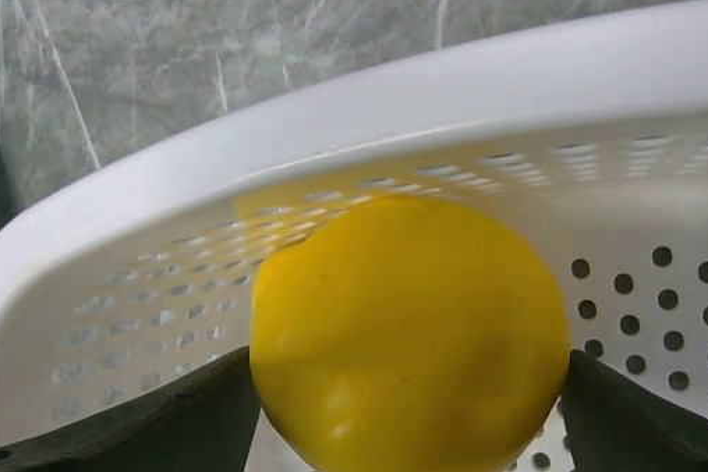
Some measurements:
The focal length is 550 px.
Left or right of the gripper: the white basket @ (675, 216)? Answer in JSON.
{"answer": "right"}

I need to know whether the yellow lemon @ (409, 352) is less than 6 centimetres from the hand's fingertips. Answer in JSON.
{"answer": true}

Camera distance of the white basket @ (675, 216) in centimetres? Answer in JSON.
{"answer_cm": 14}

